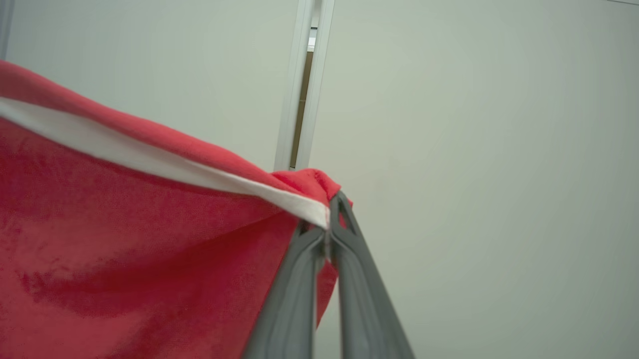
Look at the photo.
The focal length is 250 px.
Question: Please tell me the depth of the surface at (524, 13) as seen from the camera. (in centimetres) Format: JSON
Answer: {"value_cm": 52.2}

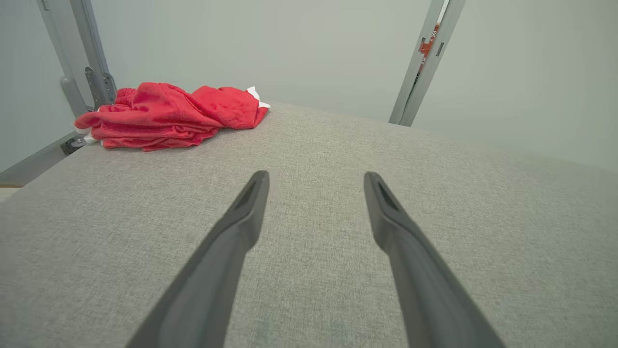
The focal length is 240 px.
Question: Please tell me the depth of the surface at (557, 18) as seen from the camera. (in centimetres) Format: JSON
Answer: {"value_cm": 55.2}

